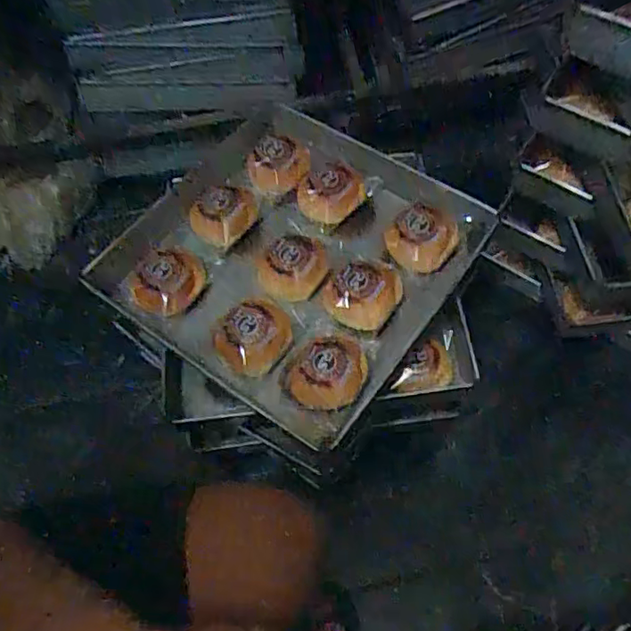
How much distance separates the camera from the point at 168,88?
3.581 ft

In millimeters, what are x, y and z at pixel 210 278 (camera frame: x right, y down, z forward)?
(-148, -52, 834)

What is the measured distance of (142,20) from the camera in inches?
39.87

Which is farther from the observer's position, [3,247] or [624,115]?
[3,247]

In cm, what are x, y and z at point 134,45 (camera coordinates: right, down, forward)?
(-31.9, -47.6, 104.5)

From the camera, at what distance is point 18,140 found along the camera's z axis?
1165 millimetres

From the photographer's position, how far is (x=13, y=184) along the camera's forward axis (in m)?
1.143

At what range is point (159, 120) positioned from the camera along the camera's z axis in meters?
1.109

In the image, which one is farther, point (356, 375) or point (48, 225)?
point (48, 225)

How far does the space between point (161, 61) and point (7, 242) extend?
1.426 ft

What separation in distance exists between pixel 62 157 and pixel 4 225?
17.1cm

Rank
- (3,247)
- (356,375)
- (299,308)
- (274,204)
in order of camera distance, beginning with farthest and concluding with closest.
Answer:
(3,247)
(274,204)
(299,308)
(356,375)

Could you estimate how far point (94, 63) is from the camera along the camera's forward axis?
1098mm

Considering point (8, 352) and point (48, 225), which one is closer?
point (8, 352)

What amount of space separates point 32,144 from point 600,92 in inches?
39.67

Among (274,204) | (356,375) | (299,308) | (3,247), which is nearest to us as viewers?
(356,375)

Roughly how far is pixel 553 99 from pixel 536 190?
16.3cm

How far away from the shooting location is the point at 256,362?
2.474 ft

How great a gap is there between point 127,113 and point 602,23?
85.6cm

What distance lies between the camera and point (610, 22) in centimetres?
62.4

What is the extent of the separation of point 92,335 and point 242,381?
0.803ft

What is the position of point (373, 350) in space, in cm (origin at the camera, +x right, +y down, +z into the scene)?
(7.6, 4.6, 75.6)

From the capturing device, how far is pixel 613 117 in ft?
2.381
